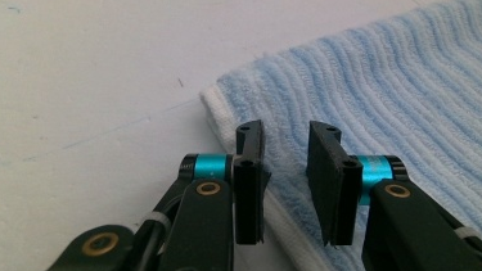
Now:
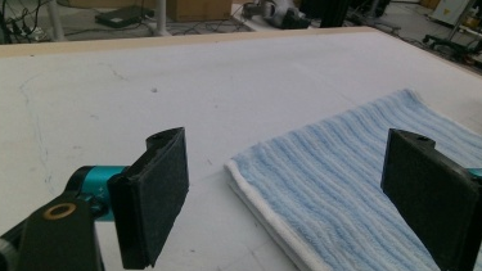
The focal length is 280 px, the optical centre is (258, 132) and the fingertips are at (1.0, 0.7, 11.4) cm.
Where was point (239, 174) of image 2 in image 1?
[224, 109]
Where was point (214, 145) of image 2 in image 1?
[190, 56]
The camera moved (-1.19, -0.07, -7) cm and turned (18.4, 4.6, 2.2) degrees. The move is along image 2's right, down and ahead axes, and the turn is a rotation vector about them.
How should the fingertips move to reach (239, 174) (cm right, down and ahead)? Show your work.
Same point in image 1: (224, 109)
Lens distortion: small
Without the rotation = (224, 109) rotated by (-18.4, -4.6, -2.2) degrees = (200, 202)
Disparity in x = 200 - 239 = -39 px
Pixels from centre = 200 - 258 = -58 px
Depth = (focal length * move right - pixels from centre * move ahead) / disparity = (280 * (-1.19) - (-58) * (-7)) / (-39) = (-333.2 - 406) / (-39) = -739.2 / (-39) = 19.0 cm
Right of the camera = (x - centre x) * depth / focal length = (239 - 258) * 19.0 / 280 = -1.3 cm
Down from the camera = (y - centre y) * depth / focal length = (174 - 132) * 19.0 / 280 = 2.9 cm
From the fingertips = (right, down, depth) - fingertips = (-1.3, 2.9, 19.0) - (1.0, 0.7, 11.4) = (-2.3, 2.2, 7.6) cm
Would the fingertips close on that exact spot? no
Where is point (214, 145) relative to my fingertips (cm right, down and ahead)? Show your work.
Same point in image 1: (190, 56)
Lens distortion: small
Without the rotation = (190, 56) rotated by (-18.4, -4.6, -2.2) degrees = (167, 150)
Disparity in x = 167 - 214 = -47 px
Pixels from centre = 167 - 258 = -91 px
Depth = (focal length * move right - pixels from centre * move ahead) / disparity = (280 * (-1.19) - (-91) * (-7)) / (-47) = (-333.2 - 637) / (-47) = -970.2 / (-47) = 20.6 cm
Right of the camera = (x - centre x) * depth / focal length = (214 - 258) * 20.6 / 280 = -3.2 cm
Down from the camera = (y - centre y) * depth / focal length = (145 - 132) * 20.6 / 280 = 1.0 cm
From the fingertips = (right, down, depth) - fingertips = (-3.2, 1.0, 20.6) - (1.0, 0.7, 11.4) = (-4.2, 0.3, 9.2) cm
Would the fingertips close on that exact spot? no
